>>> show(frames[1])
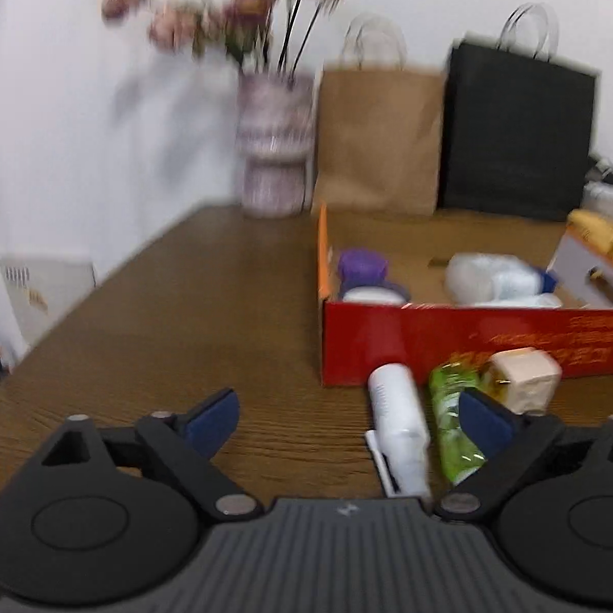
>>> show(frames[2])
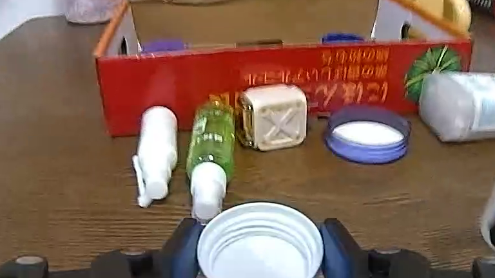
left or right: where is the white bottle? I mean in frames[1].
right
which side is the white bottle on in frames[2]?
left
